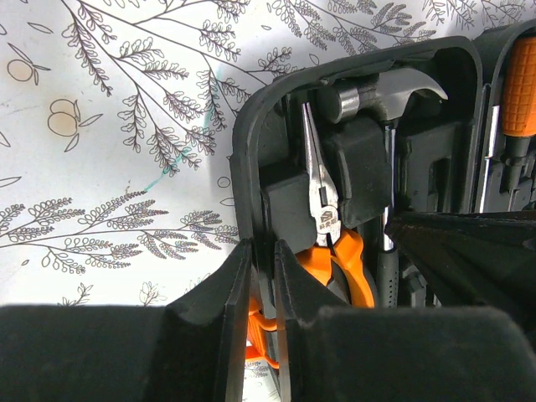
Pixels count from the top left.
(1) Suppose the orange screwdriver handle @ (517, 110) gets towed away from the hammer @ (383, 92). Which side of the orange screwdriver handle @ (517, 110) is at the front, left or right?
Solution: right
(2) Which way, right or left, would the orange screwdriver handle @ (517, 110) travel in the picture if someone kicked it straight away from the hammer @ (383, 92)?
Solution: right
